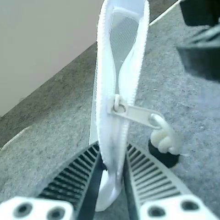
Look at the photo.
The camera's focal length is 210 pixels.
Which one's nearer, the point at (x=7, y=68) or the small metal zipper slider at pixel (x=118, y=106)?
the small metal zipper slider at pixel (x=118, y=106)
Find the real distance, not the image one, between the white zipper tape at pixel (x=105, y=91) and the small metal zipper slider at pixel (x=118, y=106).
roughly 1.1 centimetres
Straight-line distance, the point at (x=40, y=101) to the point at (x=7, y=62)?
roughly 10.0 centimetres
